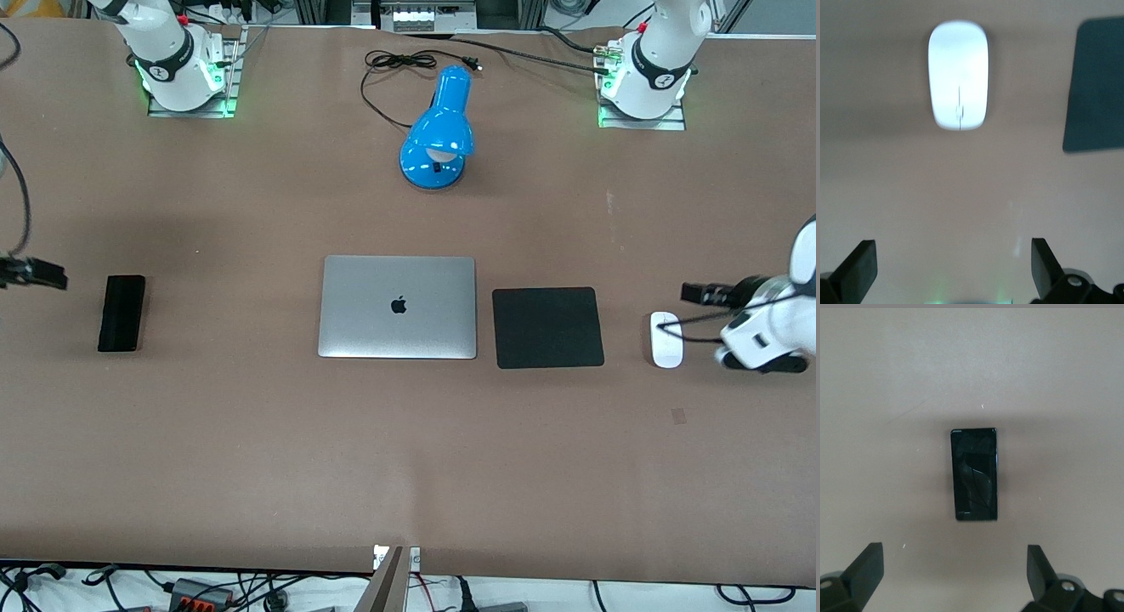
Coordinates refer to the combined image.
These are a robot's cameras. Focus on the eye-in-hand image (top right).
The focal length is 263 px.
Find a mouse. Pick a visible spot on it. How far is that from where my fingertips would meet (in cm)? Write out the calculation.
Where the fingertips would meet: pixel (955, 243), depth ≈ 16.4 cm
Mouse: pixel (958, 75), depth ≈ 26.9 cm
Ahead = object depth - fingertip depth = 26.9 - 16.4 = 10.5 cm
Right of the fingertips ≈ -0.3 cm
Down from the fingertips ≈ -13.3 cm
Straight-line distance = sqrt(ahead^2 + right^2 + down^2) = sqrt(10.5^2 + (-0.3)^2 + (-13.3)^2) = 16.9 cm
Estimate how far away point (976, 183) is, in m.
0.369
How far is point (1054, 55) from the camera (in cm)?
27.0
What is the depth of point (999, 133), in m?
0.323
